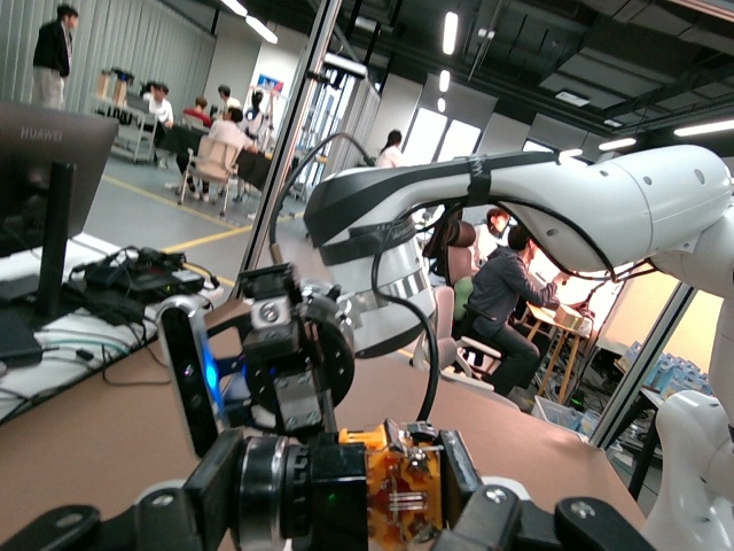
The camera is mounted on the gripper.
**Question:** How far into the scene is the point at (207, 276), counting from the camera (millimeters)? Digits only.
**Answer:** 1462

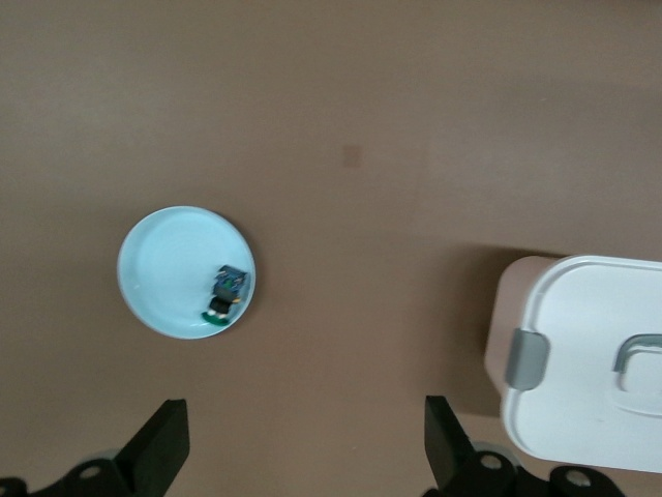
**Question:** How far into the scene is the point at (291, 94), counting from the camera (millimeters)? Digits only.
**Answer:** 526

